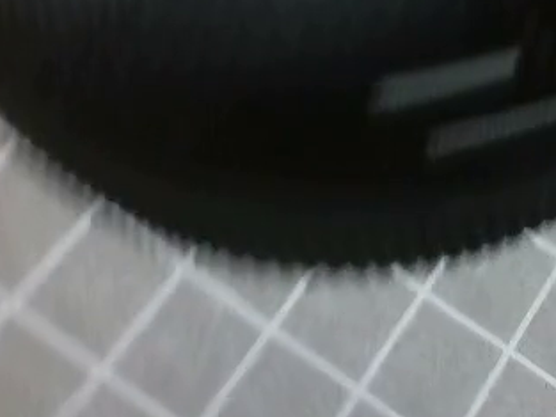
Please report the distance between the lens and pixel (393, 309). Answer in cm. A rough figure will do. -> 41 cm
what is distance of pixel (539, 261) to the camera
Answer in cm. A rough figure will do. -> 43 cm
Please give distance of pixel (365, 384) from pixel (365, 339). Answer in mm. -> 17 mm
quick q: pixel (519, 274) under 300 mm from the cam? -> No
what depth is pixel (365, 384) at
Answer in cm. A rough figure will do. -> 39 cm
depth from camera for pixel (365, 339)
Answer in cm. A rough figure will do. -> 40 cm
